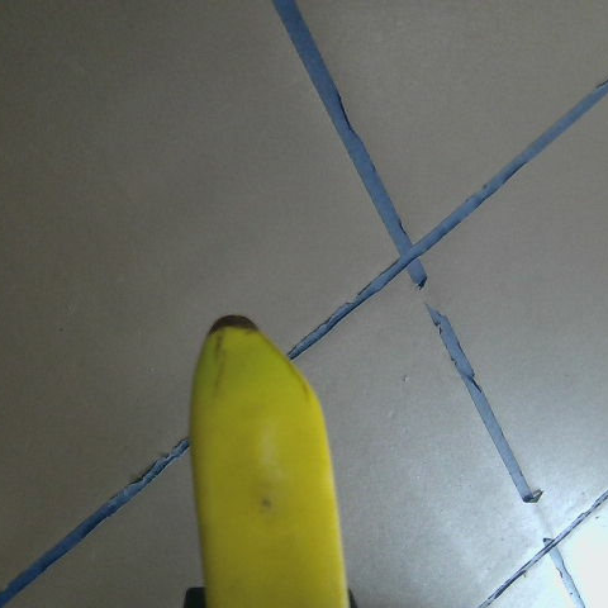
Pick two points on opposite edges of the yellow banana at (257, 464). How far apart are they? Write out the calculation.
Actual size ≈ 3.4 cm
Edge pixels: (194, 471), (330, 458)
Apparent size = √((330 − 194)² + (471 − 458)²) = 137 px
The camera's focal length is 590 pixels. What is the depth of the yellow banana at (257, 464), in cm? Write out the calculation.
Distance from the camera = focal length × actual size / apparent size = 590 × 3.4 / 137 = 14.6 cm
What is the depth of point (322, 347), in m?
0.363
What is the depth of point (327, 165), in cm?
31.6
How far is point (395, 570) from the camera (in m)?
0.487
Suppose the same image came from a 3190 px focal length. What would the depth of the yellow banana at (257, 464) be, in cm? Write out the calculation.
Distance from the camera = focal length × actual size / apparent size = 3190 × 3.4 / 137 = 79.2 cm
